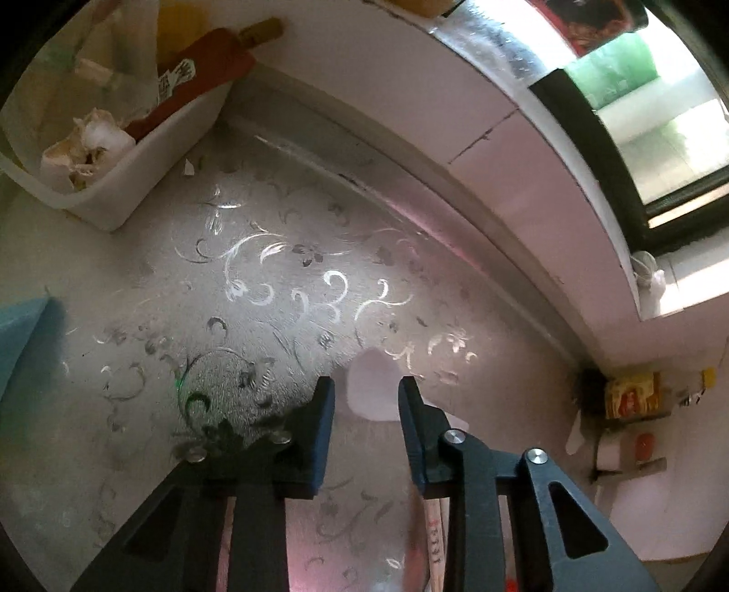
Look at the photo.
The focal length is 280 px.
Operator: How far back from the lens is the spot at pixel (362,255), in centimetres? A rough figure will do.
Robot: 18
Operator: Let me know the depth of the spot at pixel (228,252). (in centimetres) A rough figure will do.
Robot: 14
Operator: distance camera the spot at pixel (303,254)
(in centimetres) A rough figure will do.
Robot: 16
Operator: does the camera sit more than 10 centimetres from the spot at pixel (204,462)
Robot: no
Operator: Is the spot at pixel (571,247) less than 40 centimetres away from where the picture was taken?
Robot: yes
